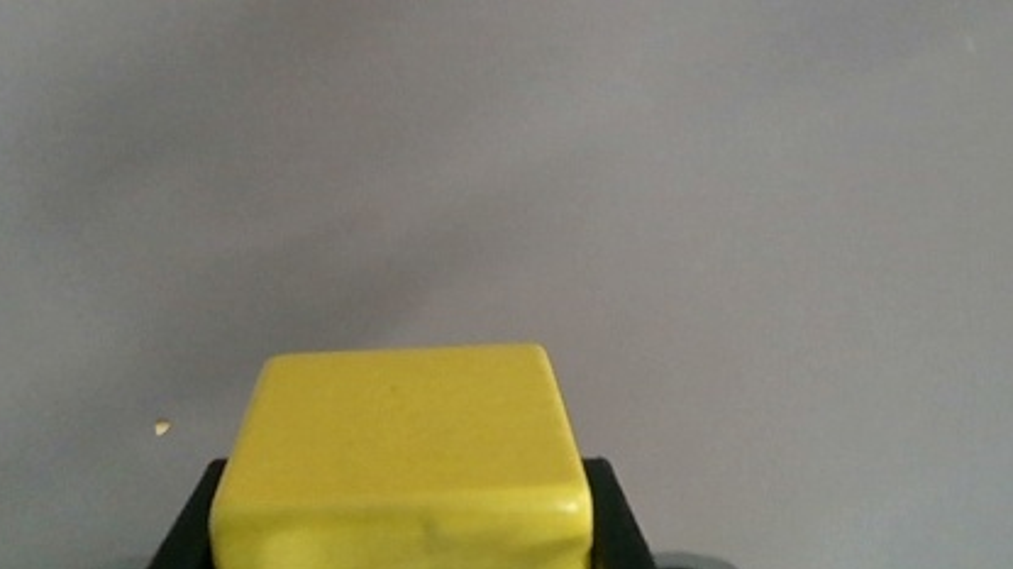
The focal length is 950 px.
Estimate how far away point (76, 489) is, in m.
0.358
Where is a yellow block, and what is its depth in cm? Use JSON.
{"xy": [401, 526], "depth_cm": 12.1}
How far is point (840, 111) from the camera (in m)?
0.321
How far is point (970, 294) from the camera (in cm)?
35.2
